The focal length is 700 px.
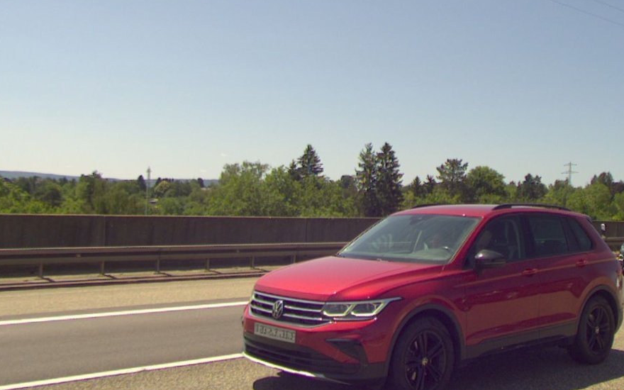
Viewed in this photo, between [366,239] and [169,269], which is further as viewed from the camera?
[169,269]

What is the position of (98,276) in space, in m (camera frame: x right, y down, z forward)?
(-4.66, 1.73, 15.55)

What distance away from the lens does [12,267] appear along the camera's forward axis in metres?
15.5

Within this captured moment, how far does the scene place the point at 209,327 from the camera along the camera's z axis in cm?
933

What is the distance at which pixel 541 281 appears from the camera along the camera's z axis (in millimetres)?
6508

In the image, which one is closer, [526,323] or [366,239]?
[526,323]

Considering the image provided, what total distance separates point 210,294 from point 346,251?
6.57m

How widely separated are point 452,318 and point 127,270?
12234mm

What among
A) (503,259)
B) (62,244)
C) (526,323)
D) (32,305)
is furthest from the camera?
(62,244)

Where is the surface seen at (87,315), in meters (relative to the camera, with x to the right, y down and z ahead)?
(-3.42, 1.78, 10.84)

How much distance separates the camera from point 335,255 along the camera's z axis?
682cm

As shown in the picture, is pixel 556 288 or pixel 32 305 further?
pixel 32 305

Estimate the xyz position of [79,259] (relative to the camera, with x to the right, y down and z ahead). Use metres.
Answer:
(-4.97, 1.35, 15.24)

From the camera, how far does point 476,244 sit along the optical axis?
6187 millimetres

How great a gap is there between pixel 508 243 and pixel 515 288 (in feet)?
2.40

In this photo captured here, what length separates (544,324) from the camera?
6573 millimetres

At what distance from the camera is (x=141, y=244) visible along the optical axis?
57.0 ft

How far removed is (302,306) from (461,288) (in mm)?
1339

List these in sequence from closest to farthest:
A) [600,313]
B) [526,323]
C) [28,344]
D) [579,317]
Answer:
1. [526,323]
2. [579,317]
3. [600,313]
4. [28,344]

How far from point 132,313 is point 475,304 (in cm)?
633

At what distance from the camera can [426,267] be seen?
5824mm

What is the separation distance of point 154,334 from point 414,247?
3.43 meters

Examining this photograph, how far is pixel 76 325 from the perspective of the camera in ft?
31.4
